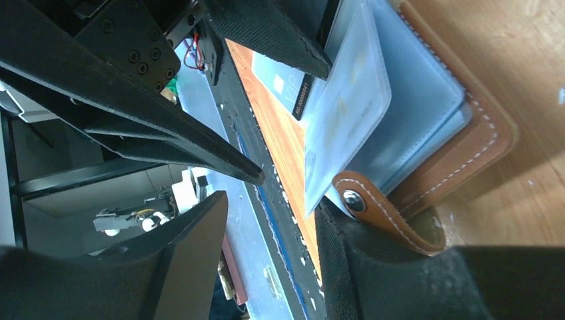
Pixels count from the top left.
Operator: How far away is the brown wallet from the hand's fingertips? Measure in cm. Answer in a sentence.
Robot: Measured from the fingertips, the brown wallet is 9.8 centimeters away.
